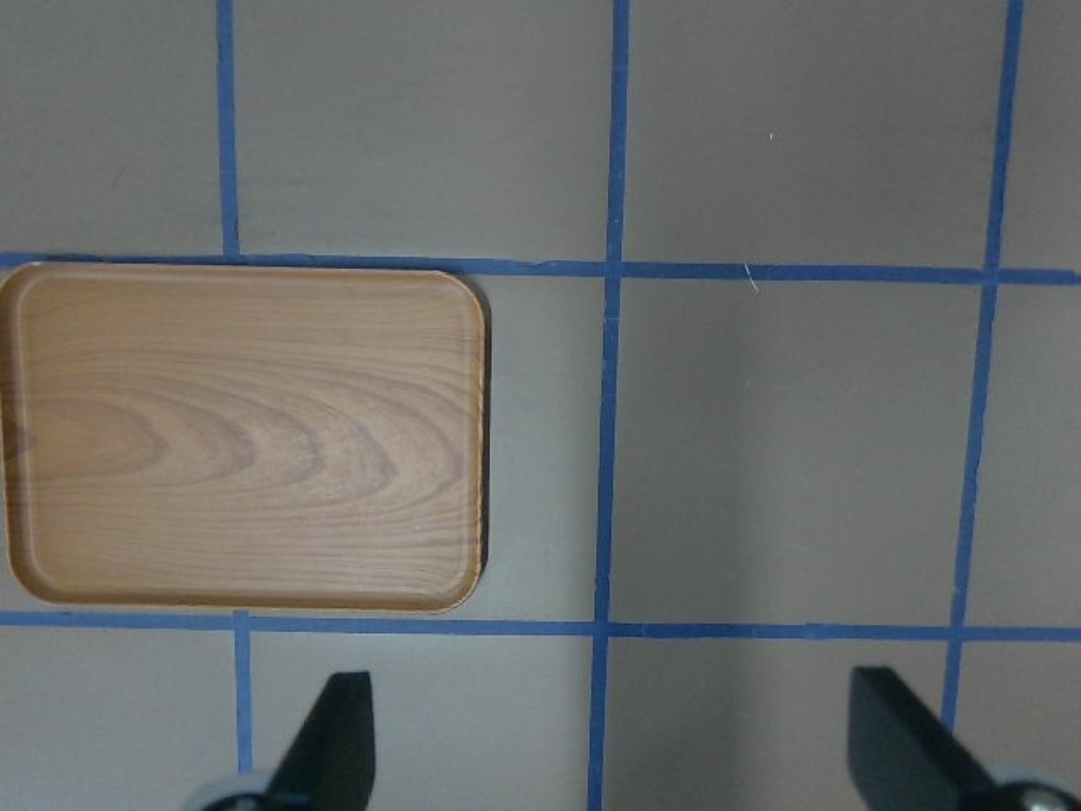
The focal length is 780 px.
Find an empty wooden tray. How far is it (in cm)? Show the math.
Position in the image: (247, 431)
Edges: (241, 607), (246, 268)
Span in pixels = √((246 − 241)² + (607 − 268)²) = 339 px
True span ≈ 22.6 cm
Distance = focal length × true span ÷ span in pixels = 780 × 22.6 ÷ 339 = 52.0 cm
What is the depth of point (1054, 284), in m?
0.504
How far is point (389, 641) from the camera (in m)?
0.531
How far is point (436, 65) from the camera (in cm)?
48.6
